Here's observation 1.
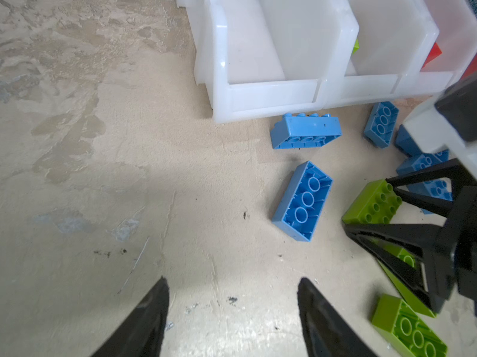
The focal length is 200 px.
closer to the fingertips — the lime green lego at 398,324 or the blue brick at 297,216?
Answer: the blue brick
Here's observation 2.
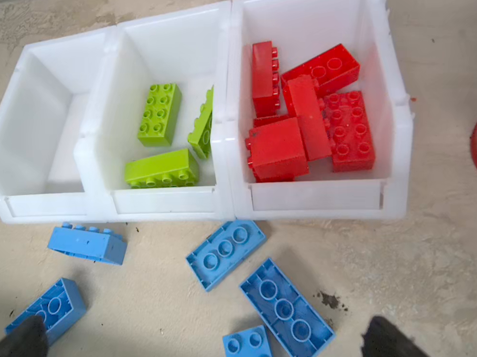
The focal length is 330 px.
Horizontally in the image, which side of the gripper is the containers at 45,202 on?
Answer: left
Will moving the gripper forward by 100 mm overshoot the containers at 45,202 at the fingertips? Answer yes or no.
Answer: no
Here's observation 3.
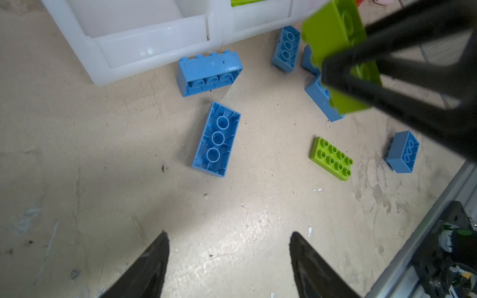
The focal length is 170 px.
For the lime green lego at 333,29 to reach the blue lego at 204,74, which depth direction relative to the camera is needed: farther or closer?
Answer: farther
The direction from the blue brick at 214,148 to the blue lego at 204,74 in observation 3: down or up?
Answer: up
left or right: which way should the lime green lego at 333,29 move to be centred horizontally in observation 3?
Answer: left
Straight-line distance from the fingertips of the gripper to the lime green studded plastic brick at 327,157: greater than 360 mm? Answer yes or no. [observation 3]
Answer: no
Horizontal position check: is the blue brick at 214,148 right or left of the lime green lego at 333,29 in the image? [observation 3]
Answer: left
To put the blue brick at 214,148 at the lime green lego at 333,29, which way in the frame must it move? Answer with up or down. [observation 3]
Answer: up
